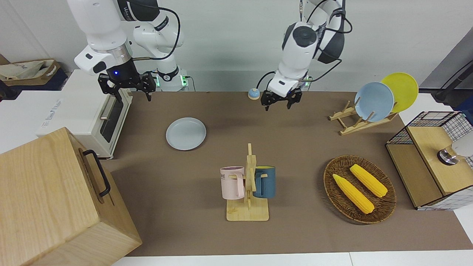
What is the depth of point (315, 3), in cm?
79.1
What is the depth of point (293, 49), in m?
0.633
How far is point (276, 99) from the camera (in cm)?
83.8
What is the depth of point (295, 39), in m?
0.620
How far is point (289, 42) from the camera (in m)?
0.634
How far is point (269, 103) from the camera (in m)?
0.866
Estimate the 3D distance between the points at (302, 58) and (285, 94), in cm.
12.1
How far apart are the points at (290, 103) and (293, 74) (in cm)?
20.7
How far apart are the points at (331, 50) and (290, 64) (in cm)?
13.4
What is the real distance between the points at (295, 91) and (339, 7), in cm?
29.6
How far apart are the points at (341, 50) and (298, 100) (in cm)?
23.9
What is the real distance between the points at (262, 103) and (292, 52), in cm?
25.4
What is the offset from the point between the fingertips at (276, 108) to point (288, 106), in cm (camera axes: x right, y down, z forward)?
4.5, -0.7, -0.2
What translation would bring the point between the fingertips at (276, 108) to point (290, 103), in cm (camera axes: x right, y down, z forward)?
4.8, -1.6, -2.8
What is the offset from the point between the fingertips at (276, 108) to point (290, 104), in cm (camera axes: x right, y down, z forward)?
4.9, -1.3, -2.8
